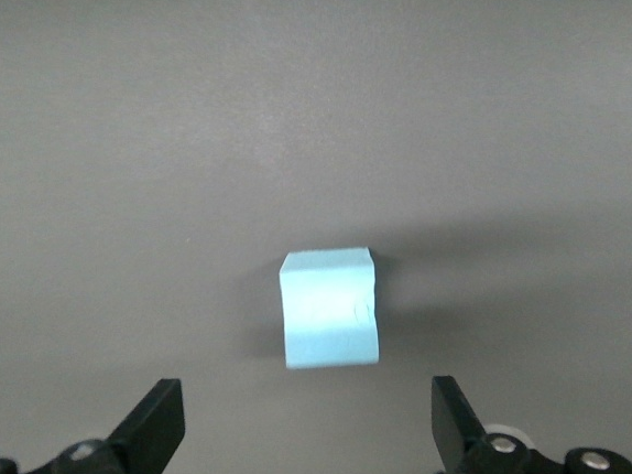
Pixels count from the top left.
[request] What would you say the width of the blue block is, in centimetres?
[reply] Around 5.3 cm, I'd say.
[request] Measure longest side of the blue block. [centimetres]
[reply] 7.7 cm or so.
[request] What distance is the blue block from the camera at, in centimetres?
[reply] Depth: 25.2 cm.
